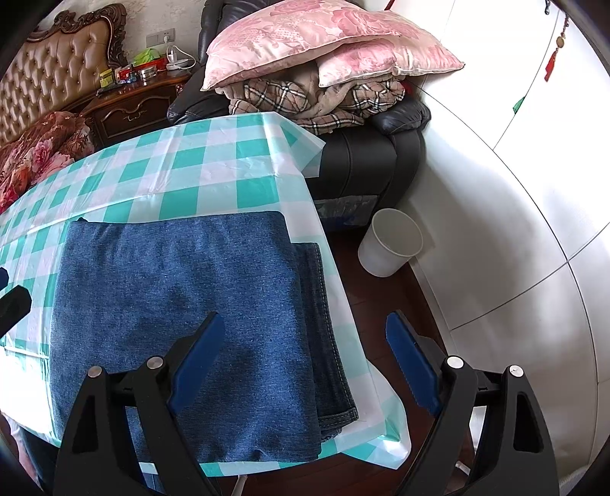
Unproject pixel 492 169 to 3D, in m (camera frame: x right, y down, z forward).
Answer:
(0.561, -0.259, 0.515)

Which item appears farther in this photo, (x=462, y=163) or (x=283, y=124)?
(x=462, y=163)

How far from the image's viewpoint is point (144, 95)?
654 mm

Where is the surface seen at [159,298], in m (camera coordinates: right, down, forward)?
(-0.133, 0.039, 0.180)

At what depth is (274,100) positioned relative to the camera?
562 millimetres

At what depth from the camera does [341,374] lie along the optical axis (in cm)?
17.1

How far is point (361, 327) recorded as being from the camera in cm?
90.1

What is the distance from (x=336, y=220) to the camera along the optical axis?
954 mm

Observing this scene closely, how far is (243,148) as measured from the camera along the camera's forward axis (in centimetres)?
36.1

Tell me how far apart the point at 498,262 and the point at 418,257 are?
16.73 inches

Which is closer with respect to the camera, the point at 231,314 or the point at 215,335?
the point at 215,335

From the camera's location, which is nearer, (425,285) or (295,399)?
(295,399)

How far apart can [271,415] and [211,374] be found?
2.24 inches

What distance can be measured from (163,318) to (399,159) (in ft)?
2.691

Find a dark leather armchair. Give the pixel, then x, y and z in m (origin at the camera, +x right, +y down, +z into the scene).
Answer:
(374, 153), at (0.220, -0.331, 0.699)

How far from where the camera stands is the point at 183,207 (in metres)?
0.283

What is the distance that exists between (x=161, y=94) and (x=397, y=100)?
950mm

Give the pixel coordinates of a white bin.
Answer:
[393, 244]

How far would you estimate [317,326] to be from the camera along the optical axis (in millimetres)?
196
